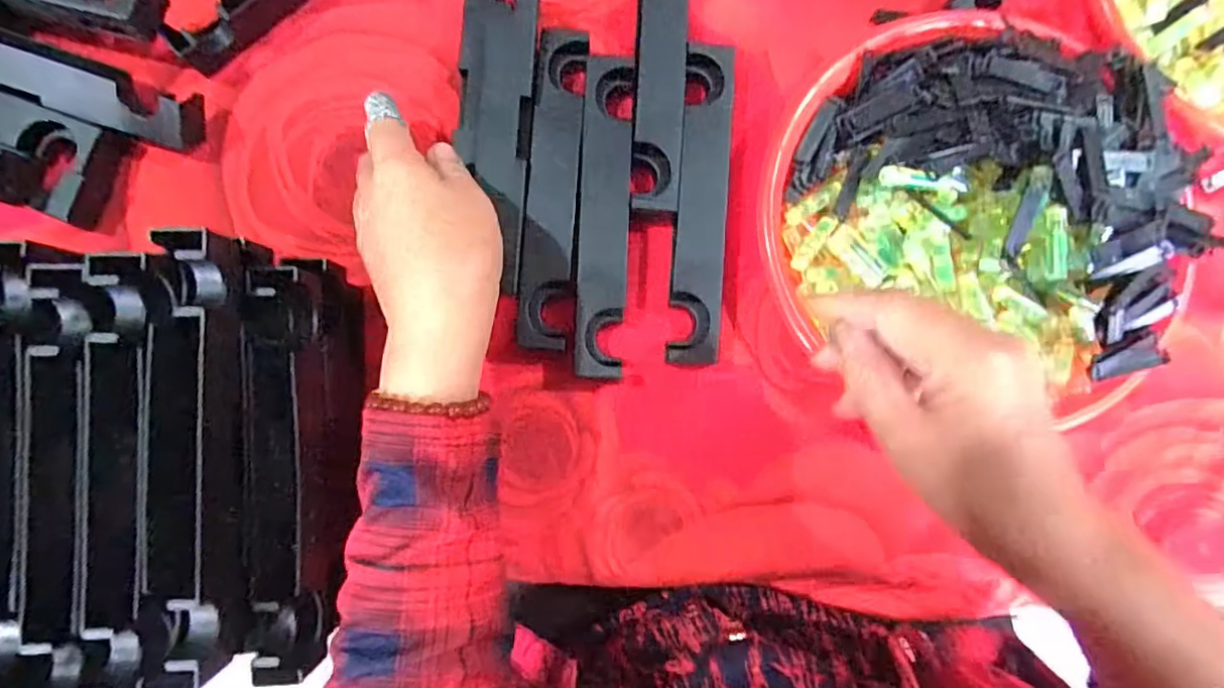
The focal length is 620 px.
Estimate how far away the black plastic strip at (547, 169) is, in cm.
37.4
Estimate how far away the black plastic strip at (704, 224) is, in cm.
37.7
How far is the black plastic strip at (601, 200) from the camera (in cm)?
37.3
